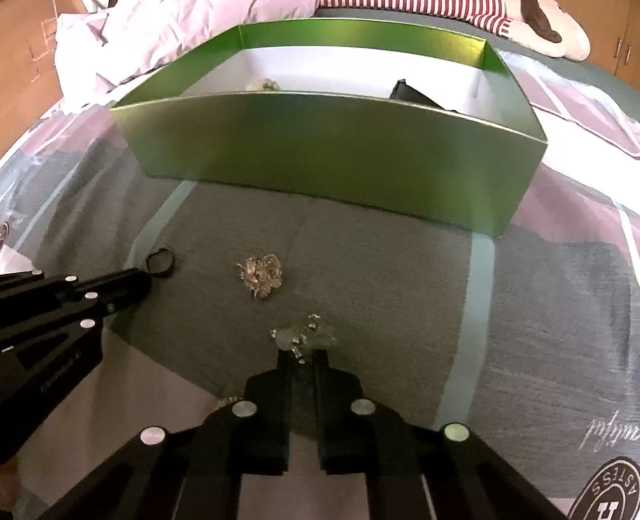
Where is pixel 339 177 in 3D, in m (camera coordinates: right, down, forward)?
(0.011, -0.046, 0.166)

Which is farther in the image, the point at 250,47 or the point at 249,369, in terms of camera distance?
the point at 250,47

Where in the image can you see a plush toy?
(550, 26)

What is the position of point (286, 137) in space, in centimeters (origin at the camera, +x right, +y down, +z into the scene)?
(-1.7, -6.5, 15.2)

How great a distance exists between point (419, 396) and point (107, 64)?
61.6 cm

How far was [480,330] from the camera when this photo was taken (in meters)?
0.133

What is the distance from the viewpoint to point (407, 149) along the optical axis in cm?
13.5

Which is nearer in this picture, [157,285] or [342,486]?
[342,486]

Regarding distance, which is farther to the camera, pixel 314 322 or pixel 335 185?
pixel 335 185

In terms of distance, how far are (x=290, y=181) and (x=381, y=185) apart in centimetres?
5.7

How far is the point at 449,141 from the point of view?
0.123 m

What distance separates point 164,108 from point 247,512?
0.720ft

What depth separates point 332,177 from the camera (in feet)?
0.549

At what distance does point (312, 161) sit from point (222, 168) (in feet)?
0.218

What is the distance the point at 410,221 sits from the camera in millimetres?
173

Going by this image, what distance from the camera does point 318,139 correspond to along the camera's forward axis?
14.7cm

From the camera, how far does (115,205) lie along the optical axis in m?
0.205

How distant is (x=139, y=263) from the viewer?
0.170 meters
